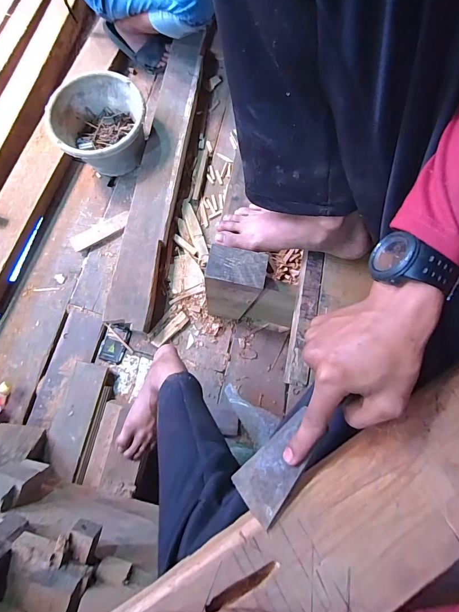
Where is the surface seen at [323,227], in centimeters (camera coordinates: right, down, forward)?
(12.9, -11.5, 44.9)

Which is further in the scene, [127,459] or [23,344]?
[23,344]

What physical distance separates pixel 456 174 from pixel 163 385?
57.8 centimetres

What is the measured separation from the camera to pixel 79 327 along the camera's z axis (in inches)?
38.18

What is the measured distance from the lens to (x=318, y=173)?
0.38m

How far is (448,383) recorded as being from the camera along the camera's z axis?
0.35 meters

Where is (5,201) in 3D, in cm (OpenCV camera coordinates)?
(-65.9, -31.9, 91.6)

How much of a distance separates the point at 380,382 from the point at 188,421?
338 mm

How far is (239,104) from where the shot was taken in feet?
1.11

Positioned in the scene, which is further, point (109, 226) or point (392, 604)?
point (109, 226)

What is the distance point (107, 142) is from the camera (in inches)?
37.72

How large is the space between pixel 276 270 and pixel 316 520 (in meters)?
0.66

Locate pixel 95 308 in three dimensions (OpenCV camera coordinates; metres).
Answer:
(-0.393, -0.011, 0.984)

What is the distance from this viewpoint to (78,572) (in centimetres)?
44.4

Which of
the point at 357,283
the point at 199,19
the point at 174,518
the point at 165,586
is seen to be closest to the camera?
the point at 165,586

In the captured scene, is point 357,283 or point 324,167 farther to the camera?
point 357,283

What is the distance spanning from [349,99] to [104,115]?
992 millimetres

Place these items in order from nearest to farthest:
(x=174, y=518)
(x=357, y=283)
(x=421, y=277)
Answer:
(x=421, y=277), (x=174, y=518), (x=357, y=283)

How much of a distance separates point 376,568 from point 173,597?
0.560 ft

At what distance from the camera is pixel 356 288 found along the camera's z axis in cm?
52.9

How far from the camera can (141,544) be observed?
547mm

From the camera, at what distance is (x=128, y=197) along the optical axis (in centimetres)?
102.8

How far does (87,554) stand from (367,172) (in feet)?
1.82
